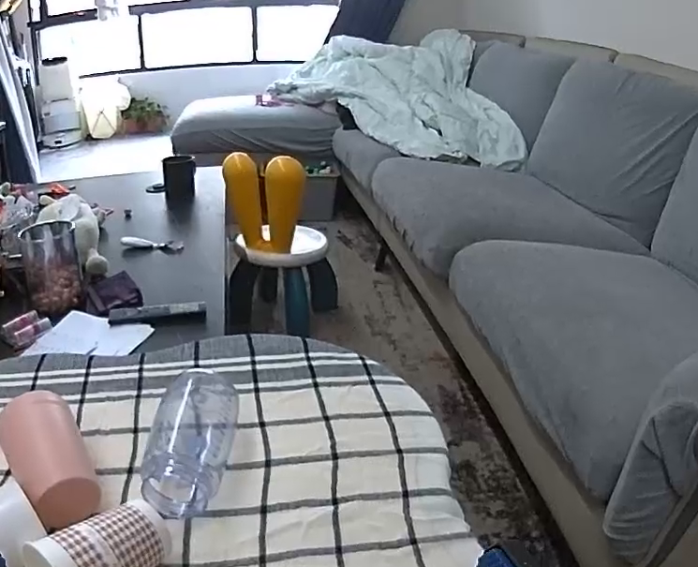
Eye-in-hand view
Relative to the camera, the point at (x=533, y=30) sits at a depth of 8.2 ft.
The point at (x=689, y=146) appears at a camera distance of 4.4 ft.
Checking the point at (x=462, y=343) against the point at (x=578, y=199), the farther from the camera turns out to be the point at (x=578, y=199).
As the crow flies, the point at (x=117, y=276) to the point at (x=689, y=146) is 4.7 ft.
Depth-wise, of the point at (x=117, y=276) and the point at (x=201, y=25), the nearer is the point at (x=117, y=276).
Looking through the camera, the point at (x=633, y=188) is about 4.9 ft away.
